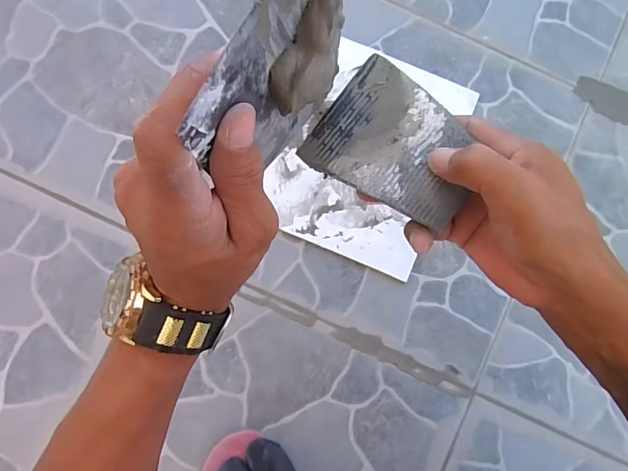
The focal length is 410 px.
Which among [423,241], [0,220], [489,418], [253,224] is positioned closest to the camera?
[253,224]

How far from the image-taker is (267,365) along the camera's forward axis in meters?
0.486

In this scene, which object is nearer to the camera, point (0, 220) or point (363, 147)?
point (363, 147)

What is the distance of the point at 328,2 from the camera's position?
0.164 metres

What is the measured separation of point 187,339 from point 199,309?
1.8cm

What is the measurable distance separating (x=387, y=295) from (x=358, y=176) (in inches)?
10.43

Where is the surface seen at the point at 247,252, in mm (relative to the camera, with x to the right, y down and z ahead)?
(-32, 8, 208)

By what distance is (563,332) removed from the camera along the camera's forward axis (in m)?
0.244

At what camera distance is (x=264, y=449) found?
448 mm

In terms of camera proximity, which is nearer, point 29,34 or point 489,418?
point 489,418

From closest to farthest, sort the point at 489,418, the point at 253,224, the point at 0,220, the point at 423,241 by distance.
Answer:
the point at 253,224 → the point at 423,241 → the point at 489,418 → the point at 0,220

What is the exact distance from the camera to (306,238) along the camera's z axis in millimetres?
492

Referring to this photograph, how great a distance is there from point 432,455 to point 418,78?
1.471 ft

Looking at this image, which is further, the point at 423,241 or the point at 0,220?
the point at 0,220

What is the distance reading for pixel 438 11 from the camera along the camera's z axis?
51.9 cm

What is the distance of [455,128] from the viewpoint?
0.242 m

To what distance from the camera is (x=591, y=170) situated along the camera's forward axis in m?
0.491

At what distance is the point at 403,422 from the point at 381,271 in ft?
0.578

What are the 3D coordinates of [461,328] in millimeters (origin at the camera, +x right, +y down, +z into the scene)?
(177, 110, 476)

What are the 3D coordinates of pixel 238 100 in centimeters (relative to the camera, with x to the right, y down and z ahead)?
(-2.9, -5.4, 16.8)

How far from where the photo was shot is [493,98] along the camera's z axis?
1.647 ft

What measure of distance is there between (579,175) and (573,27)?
7.67 inches

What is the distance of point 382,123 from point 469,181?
0.227 ft
